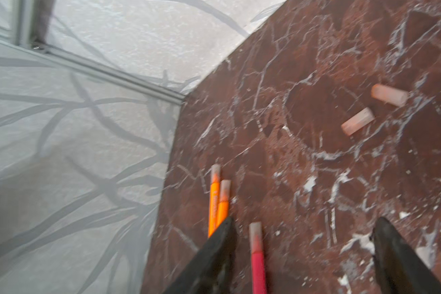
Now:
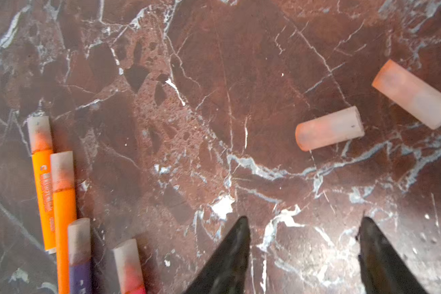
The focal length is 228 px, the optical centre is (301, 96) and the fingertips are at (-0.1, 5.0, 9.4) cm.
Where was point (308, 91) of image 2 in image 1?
[348, 110]
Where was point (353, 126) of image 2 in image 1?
[365, 113]
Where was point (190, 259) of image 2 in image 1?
[291, 224]
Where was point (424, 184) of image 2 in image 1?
[406, 134]
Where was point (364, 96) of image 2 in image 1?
[372, 103]
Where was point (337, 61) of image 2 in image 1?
[359, 93]
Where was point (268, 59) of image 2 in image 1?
[329, 102]
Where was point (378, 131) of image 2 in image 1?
[381, 117]
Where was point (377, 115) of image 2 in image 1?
[380, 110]
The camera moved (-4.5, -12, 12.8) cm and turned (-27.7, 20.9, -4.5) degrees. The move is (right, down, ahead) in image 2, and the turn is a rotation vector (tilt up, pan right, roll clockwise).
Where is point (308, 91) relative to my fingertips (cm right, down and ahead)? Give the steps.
Same point in image 1: (348, 110)
Lens distortion: small
Corrected for the turn = (348, 110) rotated by (27.7, -20.9, 4.5) degrees = (266, -7)
Shift in y = -7 - 91 = -98 px
Pixels from centre = -7 - 96 = -103 px
Depth = (focal length * move down - pixels from centre * move ahead) / shift = (228 * (-12) - (-103) * 12.8) / (-98) = (-2736 - (-1318.4)) / (-98) = -1417.6 / (-98) = 14.5 cm
Right of the camera = (x - centre x) * depth / focal length = (308 - 301) * 14.5 / 228 = 0.4 cm
Down from the camera = (y - centre y) * depth / focal length = (91 - 96) * 14.5 / 228 = -0.3 cm
Offset = (right, down, depth) - fingertips = (0.4, -0.3, 14.5) - (-0.1, 5.0, 9.4) = (0.5, -5.3, 5.1) cm
Between the fingers? no
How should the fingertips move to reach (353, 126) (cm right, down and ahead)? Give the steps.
Same point in image 1: (365, 113)
Lens distortion: small
Corrected for the turn = (365, 113) rotated by (27.7, -20.9, 4.5) degrees = (283, -1)
Shift in y = -1 - 126 = -127 px
Pixels from centre = -1 - 96 = -97 px
Depth = (focal length * move down - pixels from centre * move ahead) / shift = (228 * (-12) - (-97) * 12.8) / (-127) = (-2736 - (-1241.6)) / (-127) = -1494.4 / (-127) = 11.8 cm
Right of the camera ~ 2.7 cm
Down from the camera ~ 1.4 cm
Offset = (right, down, depth) - fingertips = (2.7, 1.4, 11.8) - (-0.1, 5.0, 9.4) = (2.8, -3.6, 2.4) cm
Between the fingers? no
